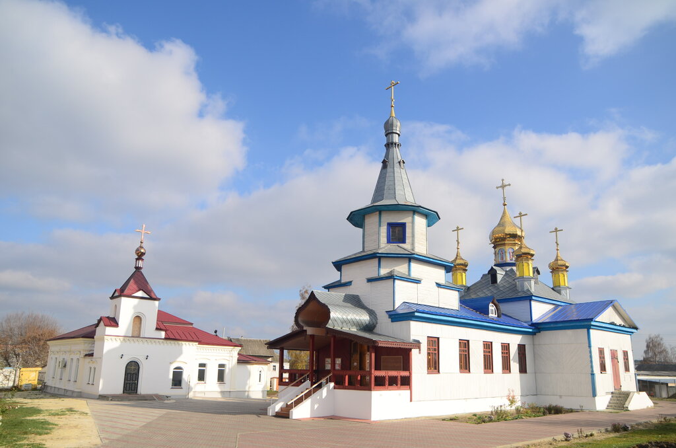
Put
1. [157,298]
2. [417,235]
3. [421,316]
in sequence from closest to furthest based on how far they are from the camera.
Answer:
[421,316] → [417,235] → [157,298]

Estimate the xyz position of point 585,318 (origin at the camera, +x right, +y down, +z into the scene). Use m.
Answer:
(11.71, 4.49, 23.81)

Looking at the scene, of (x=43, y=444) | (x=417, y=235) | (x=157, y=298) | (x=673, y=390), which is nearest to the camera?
(x=43, y=444)

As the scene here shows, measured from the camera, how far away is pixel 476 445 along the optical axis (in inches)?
459

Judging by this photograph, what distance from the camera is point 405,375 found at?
17.8 m

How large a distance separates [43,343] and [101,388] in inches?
1144

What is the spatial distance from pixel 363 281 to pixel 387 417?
6088mm

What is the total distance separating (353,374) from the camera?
16.9m

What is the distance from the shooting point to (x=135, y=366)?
25.9 metres

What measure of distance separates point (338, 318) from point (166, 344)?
1321 cm

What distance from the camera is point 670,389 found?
37406 millimetres

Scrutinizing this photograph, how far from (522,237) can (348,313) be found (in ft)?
58.1

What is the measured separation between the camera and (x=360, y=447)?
36.9 ft

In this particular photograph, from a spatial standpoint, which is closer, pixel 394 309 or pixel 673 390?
pixel 394 309

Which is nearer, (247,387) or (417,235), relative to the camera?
(417,235)

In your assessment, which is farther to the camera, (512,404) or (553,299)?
(553,299)

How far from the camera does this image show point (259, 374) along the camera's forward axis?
31250 mm

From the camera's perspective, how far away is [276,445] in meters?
11.2

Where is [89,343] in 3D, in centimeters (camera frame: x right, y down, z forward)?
(-1343, 647, 2717)

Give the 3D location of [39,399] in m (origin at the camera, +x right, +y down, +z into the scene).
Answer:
(-13.71, 8.04, 23.08)

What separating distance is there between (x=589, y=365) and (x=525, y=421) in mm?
7543

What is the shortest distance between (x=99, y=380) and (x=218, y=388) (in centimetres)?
674

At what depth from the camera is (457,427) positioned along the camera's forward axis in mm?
15328
